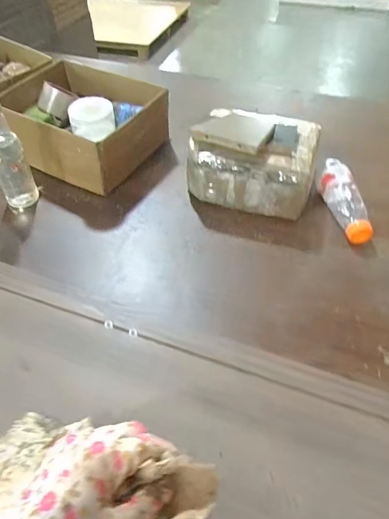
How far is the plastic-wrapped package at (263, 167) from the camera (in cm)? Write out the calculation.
Edge pixels: (187, 151), (314, 173)
Real size: about 25.2 cm
Size in the image = sqrt((314 - 187)^2 + (173 - 151)^2) = 129 px
Focal length: about 390 px
Distance = focal length * real size / size in the image = 390 * 25.2 / 129 = 76.2 cm
